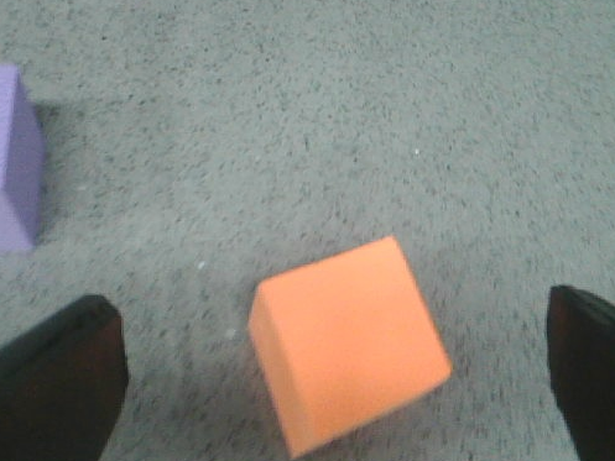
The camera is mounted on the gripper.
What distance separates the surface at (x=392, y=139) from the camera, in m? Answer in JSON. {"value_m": 0.347}
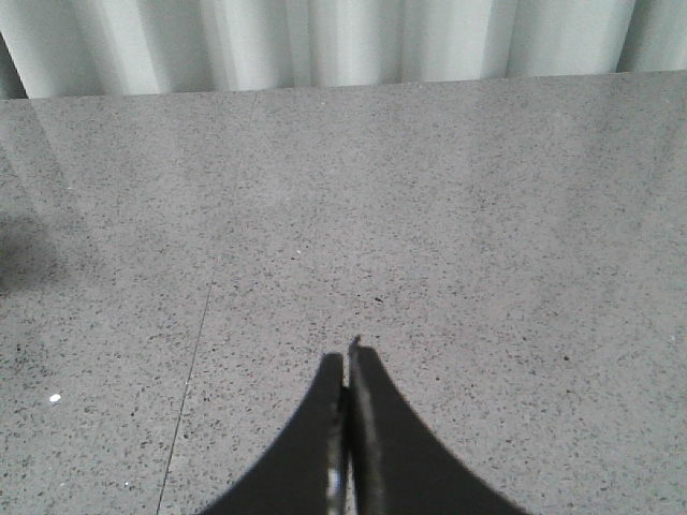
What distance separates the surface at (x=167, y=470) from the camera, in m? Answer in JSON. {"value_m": 0.287}
